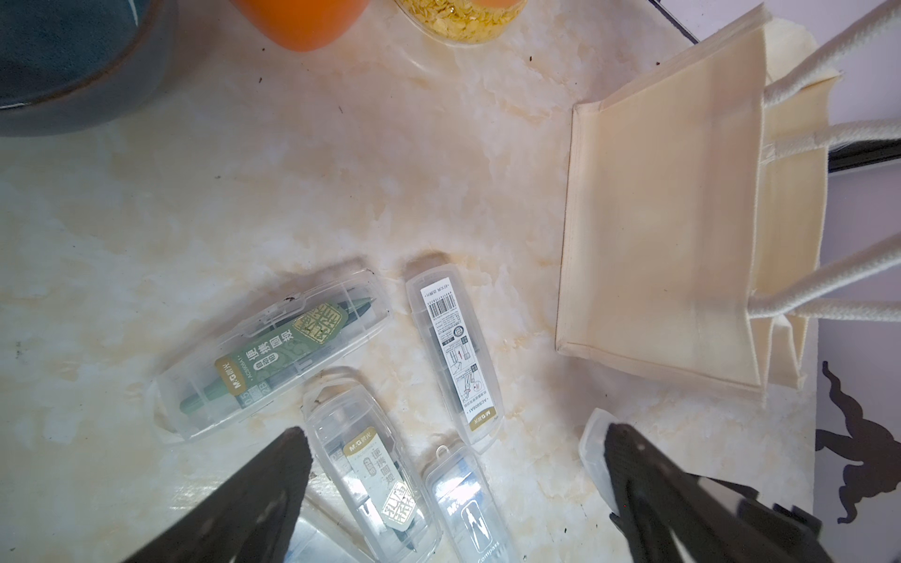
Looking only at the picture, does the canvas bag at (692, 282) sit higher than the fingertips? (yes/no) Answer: Yes.
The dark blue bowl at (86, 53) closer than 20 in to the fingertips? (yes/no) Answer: yes
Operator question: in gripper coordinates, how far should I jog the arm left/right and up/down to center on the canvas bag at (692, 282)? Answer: The alignment correction needed for the canvas bag at (692, 282) in the gripper's own frame is 17.0 cm to the right and 2.0 cm down.
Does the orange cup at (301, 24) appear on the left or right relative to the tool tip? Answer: Left, I think.
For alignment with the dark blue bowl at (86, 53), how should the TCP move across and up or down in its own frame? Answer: It's 19.4 cm to the left and 10.9 cm up in the gripper's frame.
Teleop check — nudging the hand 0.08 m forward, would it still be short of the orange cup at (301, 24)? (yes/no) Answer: yes
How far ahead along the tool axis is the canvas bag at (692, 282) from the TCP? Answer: Roughly 13.4 cm.
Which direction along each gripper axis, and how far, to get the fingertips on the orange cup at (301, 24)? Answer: Measured from the fingertips in the gripper frame, the orange cup at (301, 24) lies 9.0 cm to the left, 12.6 cm up and 16.6 cm forward.
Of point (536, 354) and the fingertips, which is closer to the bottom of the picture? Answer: The fingertips are nearer the bottom of the picture than point (536, 354).
